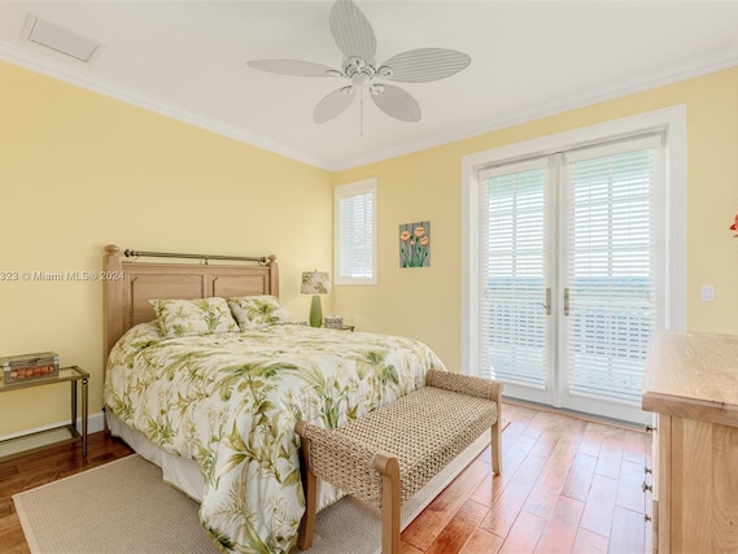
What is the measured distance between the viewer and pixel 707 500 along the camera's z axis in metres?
0.73

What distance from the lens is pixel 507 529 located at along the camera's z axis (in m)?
1.71

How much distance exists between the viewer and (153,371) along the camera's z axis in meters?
2.19

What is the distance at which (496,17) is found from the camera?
213 cm

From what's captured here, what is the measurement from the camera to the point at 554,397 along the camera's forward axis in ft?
10.5

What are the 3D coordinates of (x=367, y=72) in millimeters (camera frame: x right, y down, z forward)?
(-7, -1256, 2214)

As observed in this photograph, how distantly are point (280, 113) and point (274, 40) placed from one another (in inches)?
41.0

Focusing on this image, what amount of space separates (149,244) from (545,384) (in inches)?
147

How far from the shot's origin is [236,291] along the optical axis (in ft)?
12.1

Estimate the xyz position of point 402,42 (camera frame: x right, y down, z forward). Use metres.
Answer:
(0.22, -1.54, 2.36)

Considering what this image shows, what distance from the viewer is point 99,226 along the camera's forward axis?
2.90 meters

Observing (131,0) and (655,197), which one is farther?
(655,197)

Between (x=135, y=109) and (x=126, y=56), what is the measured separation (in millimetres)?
608

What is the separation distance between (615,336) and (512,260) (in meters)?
1.05

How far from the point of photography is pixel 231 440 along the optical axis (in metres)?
1.53

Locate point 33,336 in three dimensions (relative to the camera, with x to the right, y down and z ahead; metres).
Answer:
(-2.37, 0.42, 2.57)

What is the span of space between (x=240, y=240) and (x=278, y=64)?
7.03ft

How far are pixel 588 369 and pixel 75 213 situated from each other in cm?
429

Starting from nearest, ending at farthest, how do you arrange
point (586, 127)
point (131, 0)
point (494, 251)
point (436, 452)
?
point (436, 452), point (131, 0), point (586, 127), point (494, 251)

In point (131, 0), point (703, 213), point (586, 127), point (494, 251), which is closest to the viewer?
point (131, 0)

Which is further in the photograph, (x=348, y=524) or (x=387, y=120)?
(x=387, y=120)

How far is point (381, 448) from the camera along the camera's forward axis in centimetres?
154

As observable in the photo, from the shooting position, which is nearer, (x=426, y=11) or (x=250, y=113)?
(x=426, y=11)
